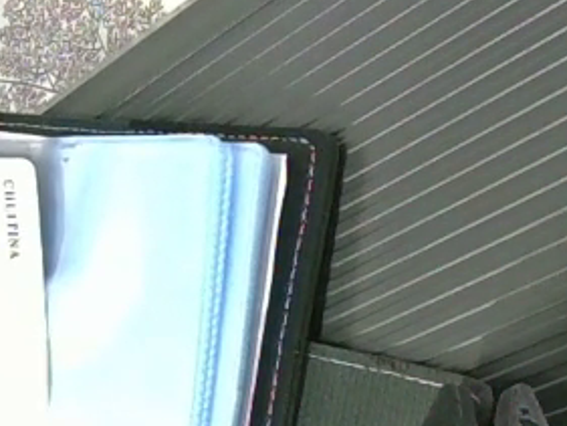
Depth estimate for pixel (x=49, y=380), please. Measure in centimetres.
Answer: Its depth is about 20.9 centimetres.
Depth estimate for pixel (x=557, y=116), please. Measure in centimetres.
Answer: Its depth is about 14.9 centimetres.
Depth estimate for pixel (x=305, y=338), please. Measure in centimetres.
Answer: Its depth is about 17.5 centimetres.
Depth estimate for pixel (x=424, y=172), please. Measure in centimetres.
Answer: Its depth is about 16.5 centimetres.
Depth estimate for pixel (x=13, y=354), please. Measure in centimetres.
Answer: Its depth is about 21.5 centimetres.
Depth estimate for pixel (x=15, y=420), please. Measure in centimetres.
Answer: Its depth is about 21.5 centimetres.
